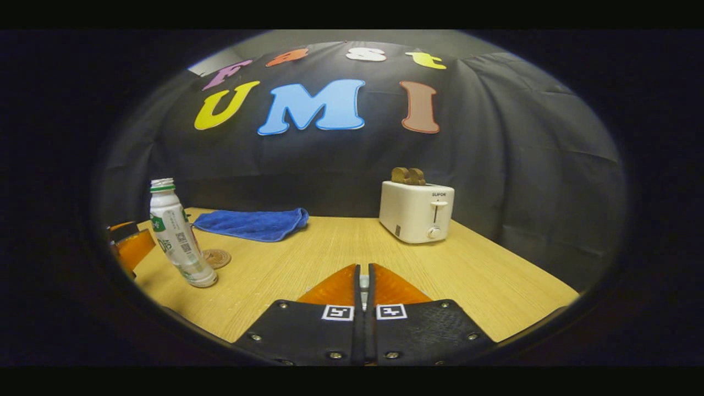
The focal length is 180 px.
closest between the white toaster at [418, 218] and the blue cloth at [250, 223]	white toaster
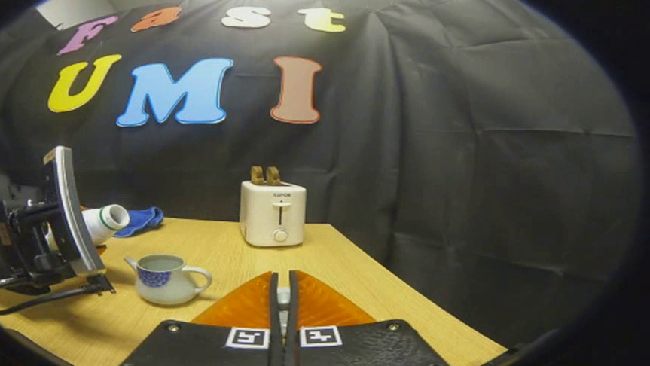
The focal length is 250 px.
closest between the desk at [207, 263] and the point at [312, 102]	desk at [207, 263]
